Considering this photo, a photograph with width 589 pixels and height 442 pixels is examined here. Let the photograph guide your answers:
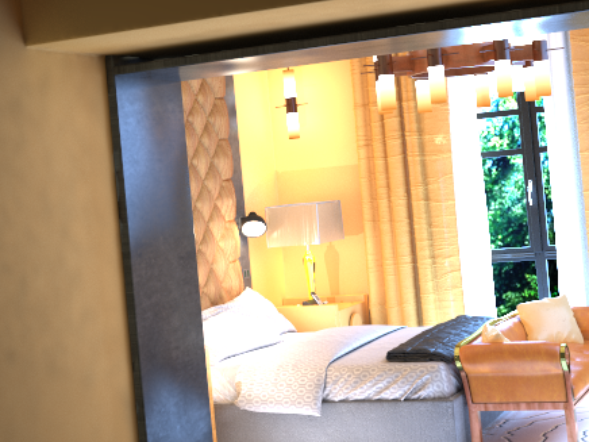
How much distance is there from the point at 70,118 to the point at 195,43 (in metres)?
0.60

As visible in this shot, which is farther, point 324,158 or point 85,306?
point 324,158

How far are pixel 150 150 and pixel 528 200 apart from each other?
4345 mm

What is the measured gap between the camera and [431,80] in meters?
6.47

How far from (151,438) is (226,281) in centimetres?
330

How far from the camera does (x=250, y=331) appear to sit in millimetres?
7720

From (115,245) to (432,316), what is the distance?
417 cm

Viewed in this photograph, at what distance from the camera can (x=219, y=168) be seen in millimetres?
8498

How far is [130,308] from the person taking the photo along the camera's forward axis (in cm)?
517

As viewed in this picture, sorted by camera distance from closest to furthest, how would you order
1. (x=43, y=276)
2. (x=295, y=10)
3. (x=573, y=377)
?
(x=295, y=10)
(x=43, y=276)
(x=573, y=377)

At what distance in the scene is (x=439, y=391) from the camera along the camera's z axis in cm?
654

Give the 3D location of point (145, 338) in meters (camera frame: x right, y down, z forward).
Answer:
(-0.64, 0.51, 5.22)

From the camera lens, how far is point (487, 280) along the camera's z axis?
8798 mm

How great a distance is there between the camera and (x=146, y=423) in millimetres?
5191

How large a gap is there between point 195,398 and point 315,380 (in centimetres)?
134

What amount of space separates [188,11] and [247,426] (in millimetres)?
3276

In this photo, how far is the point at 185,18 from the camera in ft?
14.3

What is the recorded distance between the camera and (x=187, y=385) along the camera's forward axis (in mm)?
5529

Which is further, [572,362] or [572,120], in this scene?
[572,120]

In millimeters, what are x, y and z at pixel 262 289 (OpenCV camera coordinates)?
(-240, 524, 9177)

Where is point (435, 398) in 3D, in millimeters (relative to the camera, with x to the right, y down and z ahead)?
(772, 965, 6552)

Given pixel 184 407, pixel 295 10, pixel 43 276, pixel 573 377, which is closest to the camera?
pixel 295 10

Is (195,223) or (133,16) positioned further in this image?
(195,223)
